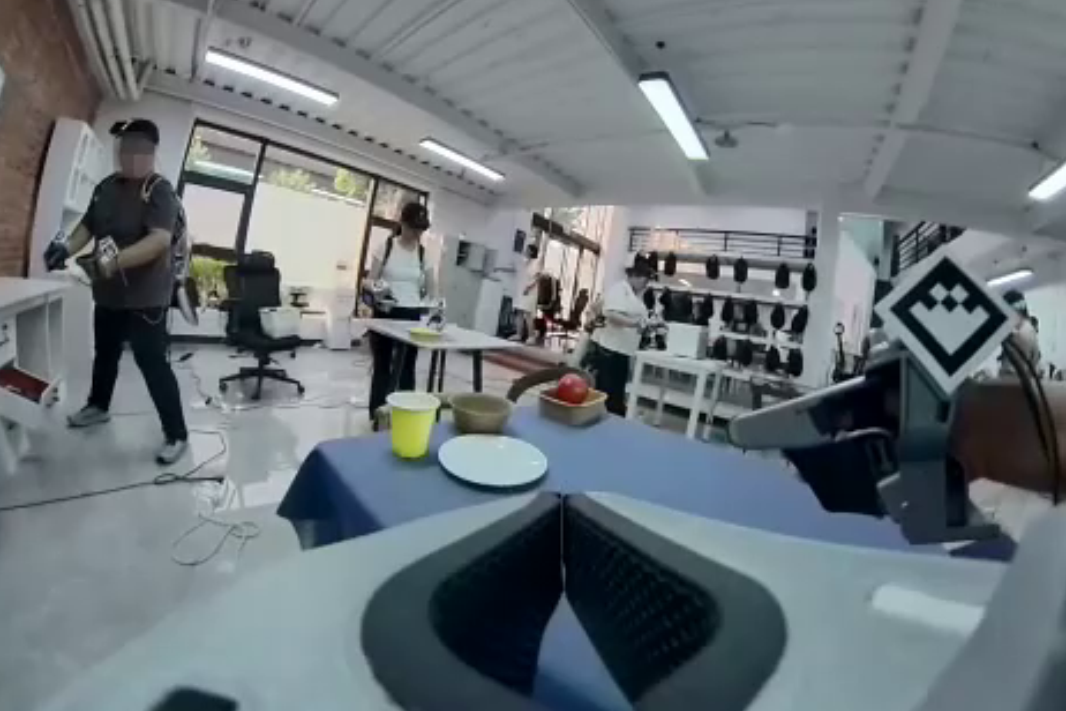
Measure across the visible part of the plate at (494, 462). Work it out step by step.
Physical span ~ 14.5 cm
Edges: (441, 461), (545, 461)
Span in pixels = 545 - 441 = 104 px
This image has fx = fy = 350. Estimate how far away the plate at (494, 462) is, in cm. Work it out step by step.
Distance = focal length * physical span / span in pixels = 350 * 14.5 / 104 = 48.8 cm
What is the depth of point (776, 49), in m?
1.699
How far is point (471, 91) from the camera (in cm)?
285.1
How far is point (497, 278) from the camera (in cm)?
570.8
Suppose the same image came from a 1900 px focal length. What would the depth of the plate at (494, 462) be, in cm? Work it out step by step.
Distance = focal length * physical span / span in pixels = 1900 * 14.5 / 104 = 264.9 cm
